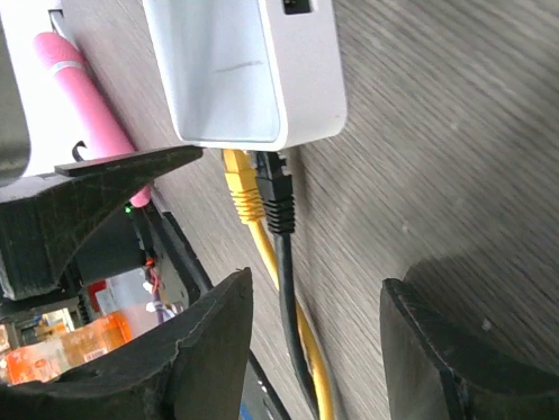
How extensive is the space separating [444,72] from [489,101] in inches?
0.55

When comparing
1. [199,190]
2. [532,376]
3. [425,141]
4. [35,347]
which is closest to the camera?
[532,376]

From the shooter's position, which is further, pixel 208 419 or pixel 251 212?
pixel 251 212

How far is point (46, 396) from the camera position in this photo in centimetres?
4.4

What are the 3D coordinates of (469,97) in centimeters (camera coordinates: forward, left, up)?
(10.5, -4.2, 2.5)

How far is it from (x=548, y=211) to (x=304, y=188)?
0.323 feet

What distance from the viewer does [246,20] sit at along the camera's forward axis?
5.43 inches

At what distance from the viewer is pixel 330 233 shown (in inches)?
6.89

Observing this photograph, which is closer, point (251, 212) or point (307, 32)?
point (307, 32)

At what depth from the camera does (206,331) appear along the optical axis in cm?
9.7

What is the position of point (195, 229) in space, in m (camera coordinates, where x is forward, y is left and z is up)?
(0.323, 0.054, -0.013)

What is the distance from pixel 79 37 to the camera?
477 mm

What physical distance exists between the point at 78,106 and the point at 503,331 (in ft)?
1.34

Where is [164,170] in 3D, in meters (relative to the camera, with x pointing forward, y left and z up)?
(0.189, 0.043, 0.015)

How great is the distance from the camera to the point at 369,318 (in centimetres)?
16.8

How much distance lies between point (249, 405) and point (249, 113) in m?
0.25

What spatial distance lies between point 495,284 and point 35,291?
0.11m

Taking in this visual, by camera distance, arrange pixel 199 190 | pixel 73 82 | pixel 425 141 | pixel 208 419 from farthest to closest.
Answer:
pixel 73 82
pixel 199 190
pixel 425 141
pixel 208 419

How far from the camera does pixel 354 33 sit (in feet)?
0.44

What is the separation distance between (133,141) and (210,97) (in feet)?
0.83

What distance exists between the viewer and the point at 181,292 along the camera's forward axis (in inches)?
14.48

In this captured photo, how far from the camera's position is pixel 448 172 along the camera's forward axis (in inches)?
4.61

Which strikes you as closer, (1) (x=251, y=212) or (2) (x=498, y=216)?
(2) (x=498, y=216)
